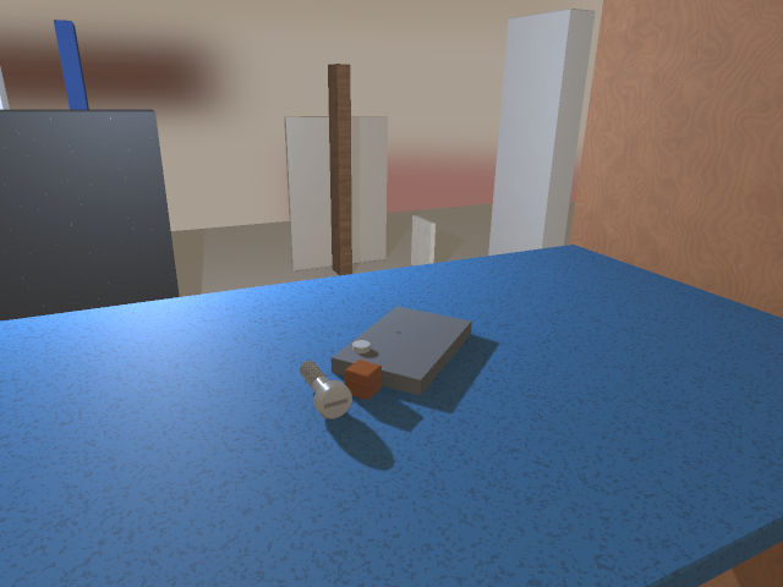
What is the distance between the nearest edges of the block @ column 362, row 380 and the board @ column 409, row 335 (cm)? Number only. 0.5
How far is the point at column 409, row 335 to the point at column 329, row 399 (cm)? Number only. 18.6
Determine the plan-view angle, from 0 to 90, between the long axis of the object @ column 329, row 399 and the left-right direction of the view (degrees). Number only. 61
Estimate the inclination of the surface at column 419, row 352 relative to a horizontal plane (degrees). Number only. 0
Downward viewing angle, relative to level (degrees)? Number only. 21
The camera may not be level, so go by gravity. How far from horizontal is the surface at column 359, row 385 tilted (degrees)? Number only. 90
